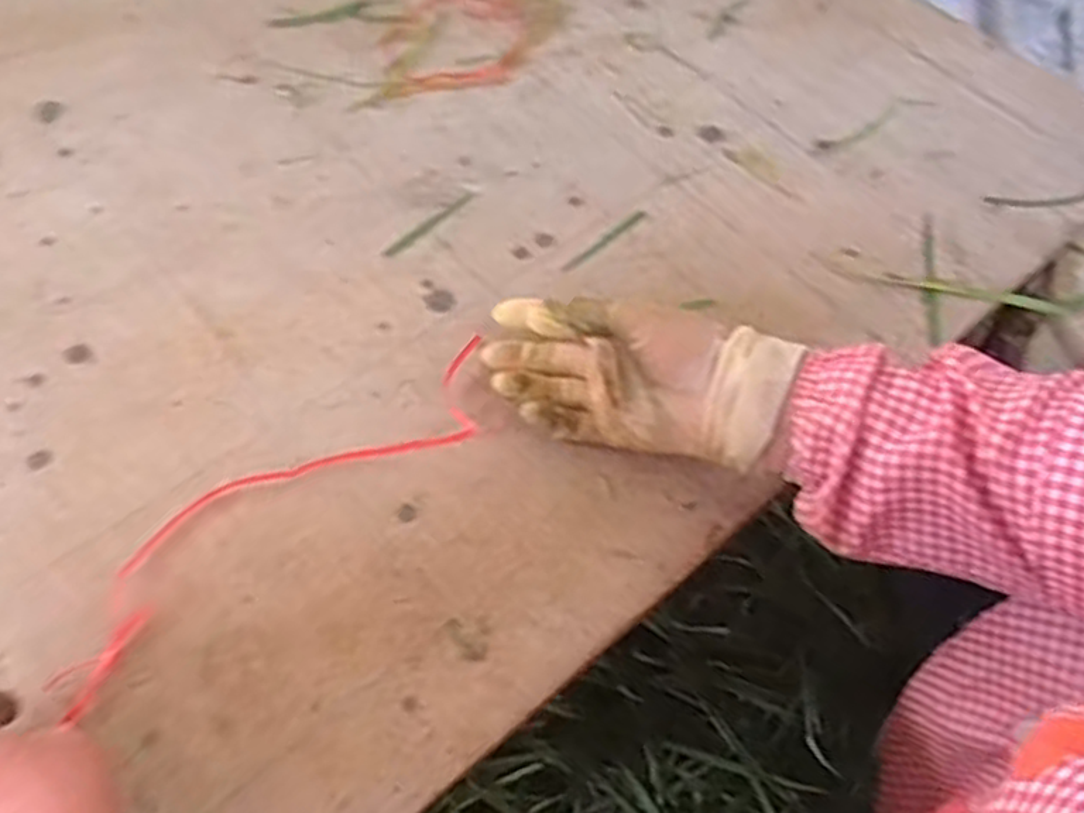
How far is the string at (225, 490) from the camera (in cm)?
46.9
